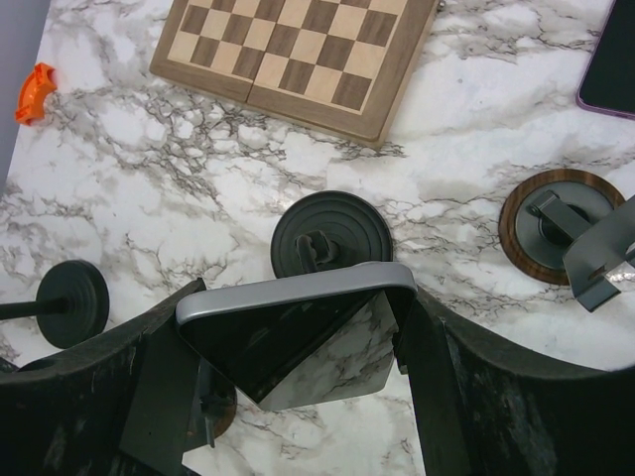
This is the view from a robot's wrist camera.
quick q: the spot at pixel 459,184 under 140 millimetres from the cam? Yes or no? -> No
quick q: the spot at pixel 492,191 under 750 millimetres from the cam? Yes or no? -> Yes
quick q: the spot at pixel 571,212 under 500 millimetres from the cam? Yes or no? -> Yes
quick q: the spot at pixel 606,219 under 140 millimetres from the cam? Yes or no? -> No
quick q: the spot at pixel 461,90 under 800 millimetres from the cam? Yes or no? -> Yes
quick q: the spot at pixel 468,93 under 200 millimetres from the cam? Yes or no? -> No
